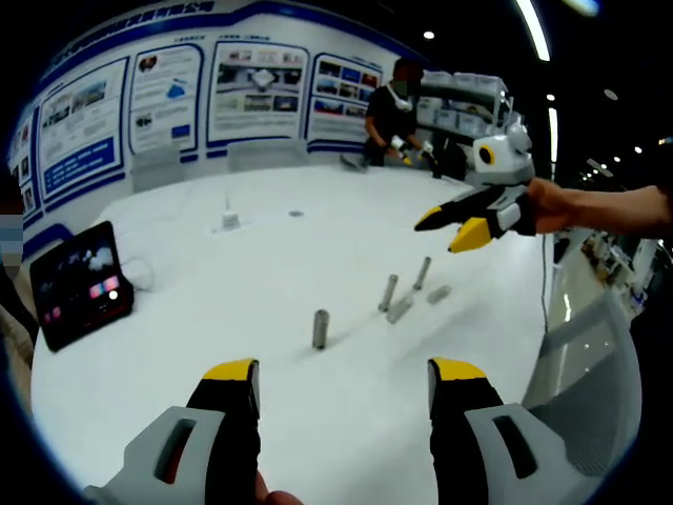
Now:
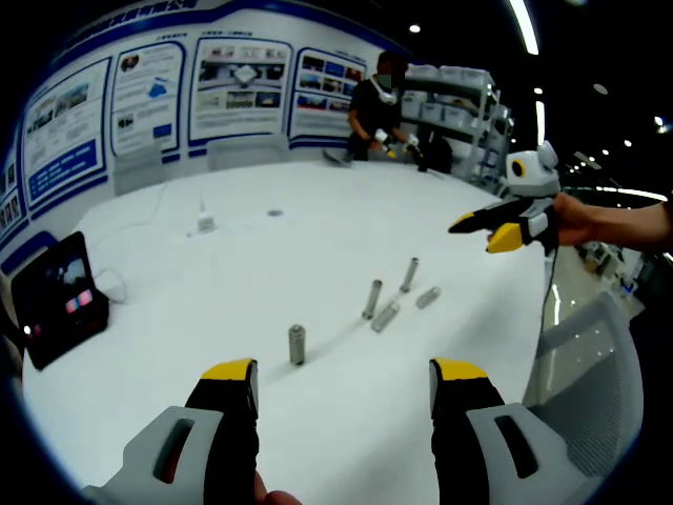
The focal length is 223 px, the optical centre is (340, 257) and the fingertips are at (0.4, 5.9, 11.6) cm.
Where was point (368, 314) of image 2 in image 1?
[384, 306]
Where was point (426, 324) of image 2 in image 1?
[436, 320]
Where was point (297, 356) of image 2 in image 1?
[319, 340]
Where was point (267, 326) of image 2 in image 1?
[290, 314]
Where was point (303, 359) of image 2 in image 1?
[324, 343]
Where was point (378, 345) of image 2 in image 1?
[392, 336]
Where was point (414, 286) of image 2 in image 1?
[426, 284]
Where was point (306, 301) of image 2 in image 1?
[326, 293]
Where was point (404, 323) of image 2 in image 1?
[417, 317]
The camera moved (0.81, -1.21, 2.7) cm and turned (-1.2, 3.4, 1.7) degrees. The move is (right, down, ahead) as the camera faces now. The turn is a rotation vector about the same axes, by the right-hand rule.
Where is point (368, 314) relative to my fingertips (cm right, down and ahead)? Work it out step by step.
In image 1: (384, 306)
Lens distortion: small
Without the rotation = (384, 306) rotated by (1.2, -3.4, -1.7) degrees = (372, 300)
Disparity in y = 300 - 314 = -14 px
Pixels from centre = 300 - 257 = 43 px
Depth = (focal length * move down - pixels from centre * move ahead) / disparity = (223 * (-1.21) - 43 * 2.7) / (-14) = (-269.83 - 116.1) / (-14) = -385.93 / (-14) = 27.6 cm
Right of the camera = (x - centre x) * depth / focal length = (368 - 340) * 27.6 / 223 = 3.5 cm
Down from the camera = (y - centre y) * depth / focal length = (314 - 257) * 27.6 / 223 = 7.1 cm
From the fingertips = (right, down, depth) - fingertips = (3.5, 7.1, 27.6) - (0.4, 5.9, 11.6) = (3.1, 1.2, 16.0) cm
Between the fingers? no
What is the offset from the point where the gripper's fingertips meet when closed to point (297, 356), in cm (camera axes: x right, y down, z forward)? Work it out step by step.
In image 1: (319, 340)
Lens distortion: too large to triangulate
Depth: about 20.1 cm
Right of the camera: about -4.2 cm
Down from the camera: about 9.6 cm
From the fingertips = (right, down, depth) - fingertips = (-4.2, 9.6, 20.1) - (0.4, 5.9, 11.6) = (-4.6, 3.7, 8.5) cm
Between the fingers? no
